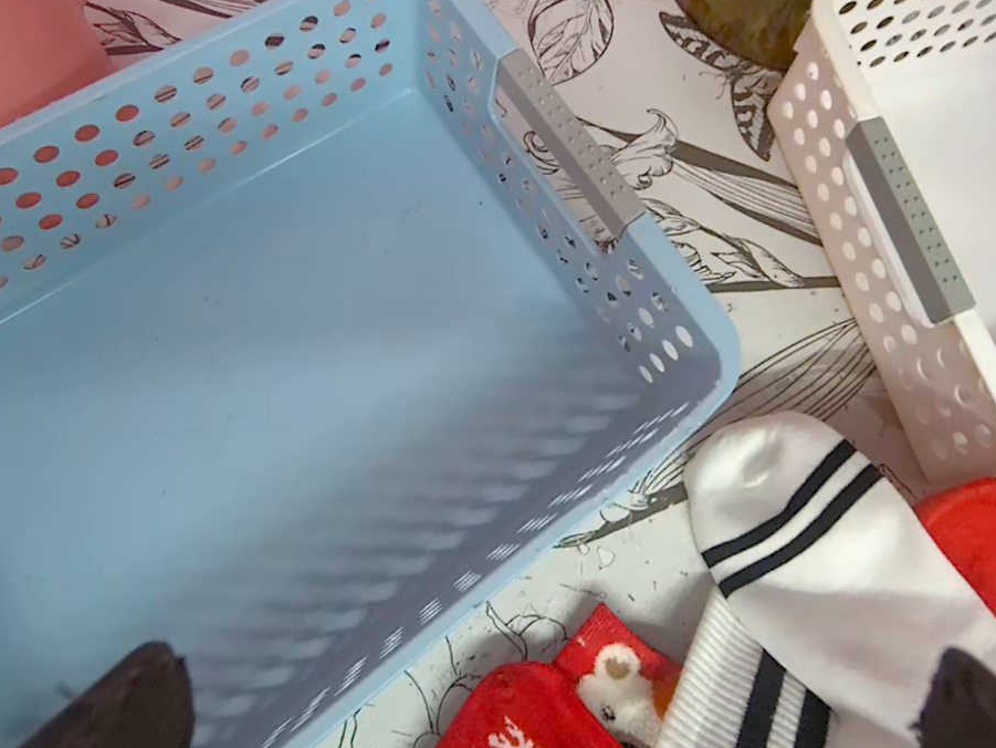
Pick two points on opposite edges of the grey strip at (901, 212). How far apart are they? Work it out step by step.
Real size ≈ 7.8 cm
Opposite edges: (857, 125), (953, 314)
Size in pixels = sqrt((953 - 857)^2 + (314 - 125)^2) = 212 px
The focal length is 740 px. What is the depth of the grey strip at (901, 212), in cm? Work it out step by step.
Distance = focal length * real size / size in pixels = 740 * 7.8 / 212 = 27.2 cm
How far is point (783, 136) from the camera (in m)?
0.378
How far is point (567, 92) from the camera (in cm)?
38.8
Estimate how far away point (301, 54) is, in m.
0.309
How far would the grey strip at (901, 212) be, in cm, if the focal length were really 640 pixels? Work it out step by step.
Distance = focal length * real size / size in pixels = 640 * 7.8 / 212 = 23.5 cm
